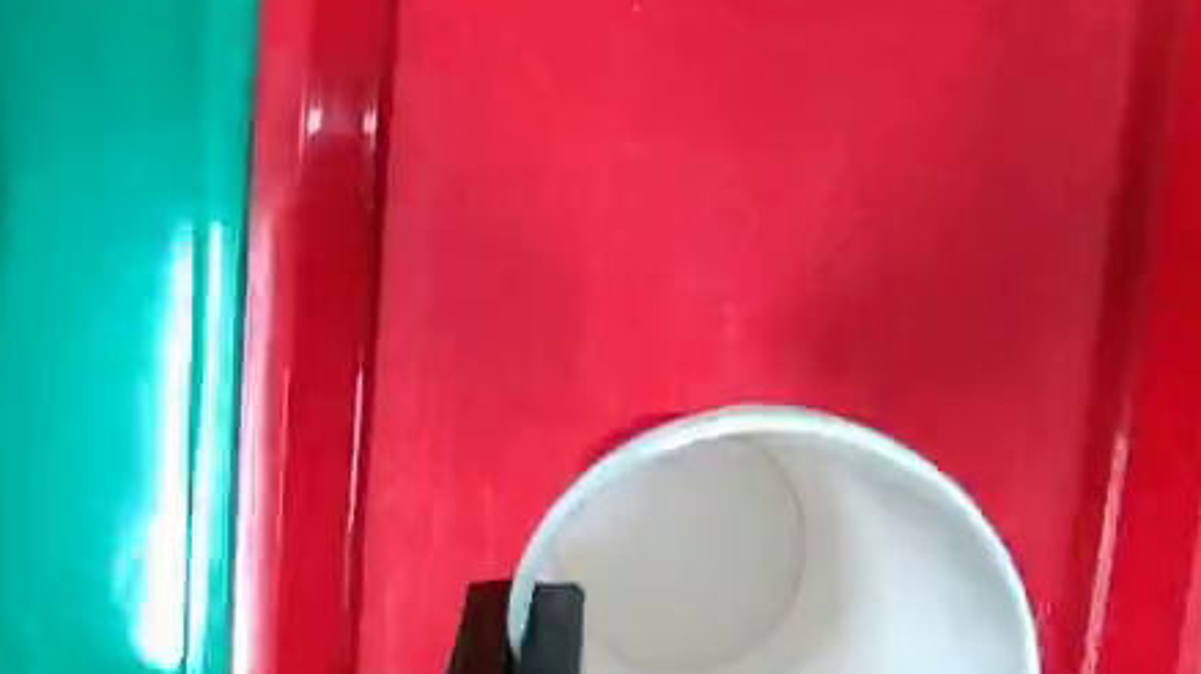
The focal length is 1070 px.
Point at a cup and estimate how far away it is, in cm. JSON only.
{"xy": [785, 568], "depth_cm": 19.3}
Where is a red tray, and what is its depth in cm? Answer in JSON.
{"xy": [845, 47], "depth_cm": 28.6}
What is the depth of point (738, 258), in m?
0.295
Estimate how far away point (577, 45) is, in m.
0.295
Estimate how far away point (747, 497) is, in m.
0.191
